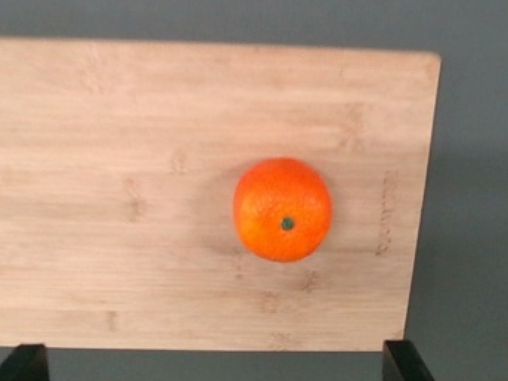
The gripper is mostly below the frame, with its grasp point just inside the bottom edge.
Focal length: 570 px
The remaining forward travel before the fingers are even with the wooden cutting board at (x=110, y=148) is 24.9 cm.
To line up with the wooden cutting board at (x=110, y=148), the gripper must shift left.
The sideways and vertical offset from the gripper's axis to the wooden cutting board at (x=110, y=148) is 9.3 cm to the left and 5.1 cm up.
